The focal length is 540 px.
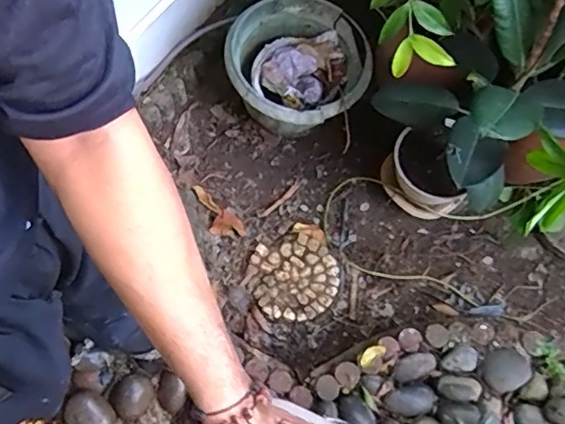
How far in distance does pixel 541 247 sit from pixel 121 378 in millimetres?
1152

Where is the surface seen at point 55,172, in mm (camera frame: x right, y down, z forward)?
(-158, -28, 363)

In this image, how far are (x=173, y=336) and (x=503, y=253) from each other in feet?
4.436

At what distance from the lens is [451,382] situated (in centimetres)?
128.3

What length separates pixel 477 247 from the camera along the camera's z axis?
154.6 centimetres

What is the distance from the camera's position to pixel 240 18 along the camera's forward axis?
1498 mm

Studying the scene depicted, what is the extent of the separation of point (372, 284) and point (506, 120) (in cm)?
65.3

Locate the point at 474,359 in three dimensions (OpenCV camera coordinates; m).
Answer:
(0.431, 0.334, 1.302)

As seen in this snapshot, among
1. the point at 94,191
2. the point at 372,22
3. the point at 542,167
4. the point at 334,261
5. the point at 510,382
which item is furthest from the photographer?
the point at 372,22

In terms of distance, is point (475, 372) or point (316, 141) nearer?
point (475, 372)

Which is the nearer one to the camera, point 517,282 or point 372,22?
point 517,282

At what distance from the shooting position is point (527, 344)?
52.44 inches

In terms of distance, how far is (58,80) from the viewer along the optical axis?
29.6 centimetres

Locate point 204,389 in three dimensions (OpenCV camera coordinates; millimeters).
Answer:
(-55, 122, 376)

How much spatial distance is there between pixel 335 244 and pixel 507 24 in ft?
2.415

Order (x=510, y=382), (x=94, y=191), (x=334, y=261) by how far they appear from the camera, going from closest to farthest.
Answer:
(x=94, y=191)
(x=510, y=382)
(x=334, y=261)

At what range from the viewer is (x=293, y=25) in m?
1.483

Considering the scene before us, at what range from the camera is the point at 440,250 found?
154.6 centimetres

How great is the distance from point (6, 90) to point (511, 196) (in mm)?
1481

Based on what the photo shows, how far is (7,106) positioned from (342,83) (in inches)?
46.57

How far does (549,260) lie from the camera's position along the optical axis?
1548 mm

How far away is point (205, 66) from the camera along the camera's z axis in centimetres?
163.2

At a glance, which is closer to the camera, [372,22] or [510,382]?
[510,382]
